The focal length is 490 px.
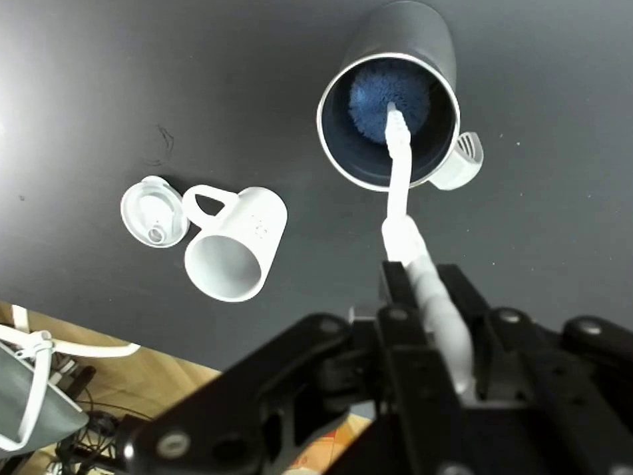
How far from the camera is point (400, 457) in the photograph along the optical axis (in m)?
0.080

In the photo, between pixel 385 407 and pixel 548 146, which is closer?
pixel 385 407

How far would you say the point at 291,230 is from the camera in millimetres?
612

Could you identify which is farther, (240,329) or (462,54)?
(240,329)

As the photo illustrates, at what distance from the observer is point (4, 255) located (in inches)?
28.72

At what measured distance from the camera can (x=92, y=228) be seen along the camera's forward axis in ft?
2.199

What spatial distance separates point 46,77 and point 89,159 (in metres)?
0.101

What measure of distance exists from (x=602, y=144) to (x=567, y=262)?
145 mm

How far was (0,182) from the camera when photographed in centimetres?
66.2

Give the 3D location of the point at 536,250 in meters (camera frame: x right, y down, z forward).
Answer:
(0.257, 0.016, 0.562)

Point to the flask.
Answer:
(403, 32)

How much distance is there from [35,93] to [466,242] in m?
0.533

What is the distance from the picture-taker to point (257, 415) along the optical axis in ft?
0.300

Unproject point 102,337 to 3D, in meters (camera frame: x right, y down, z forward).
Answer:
(-0.759, 0.355, 1.764)

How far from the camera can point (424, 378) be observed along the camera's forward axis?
3.66 inches

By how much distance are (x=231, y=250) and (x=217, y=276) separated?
0.120 ft

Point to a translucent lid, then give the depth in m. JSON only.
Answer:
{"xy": [155, 212], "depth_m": 0.620}

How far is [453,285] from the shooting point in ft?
0.483

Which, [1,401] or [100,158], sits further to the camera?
[1,401]
